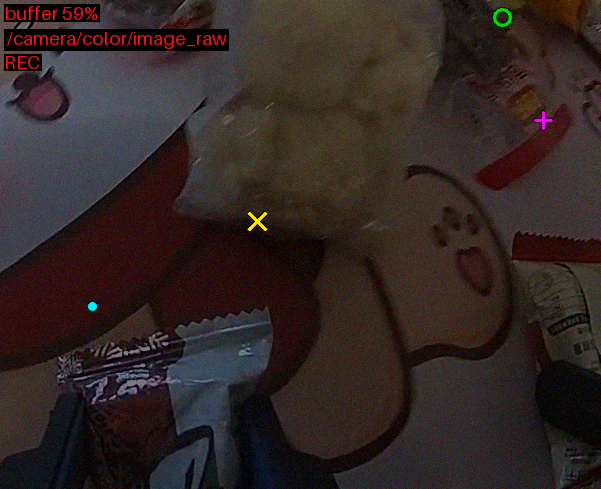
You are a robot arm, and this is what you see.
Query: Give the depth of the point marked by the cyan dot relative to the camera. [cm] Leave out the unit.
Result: 13.5
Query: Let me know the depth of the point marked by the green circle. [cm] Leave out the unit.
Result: 24.5
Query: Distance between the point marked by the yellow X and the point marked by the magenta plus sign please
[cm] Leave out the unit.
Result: 13.8
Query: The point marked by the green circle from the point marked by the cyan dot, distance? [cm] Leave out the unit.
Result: 23.6
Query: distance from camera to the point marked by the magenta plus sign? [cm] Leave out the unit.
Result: 20.5
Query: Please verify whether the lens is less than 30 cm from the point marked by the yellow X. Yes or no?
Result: yes
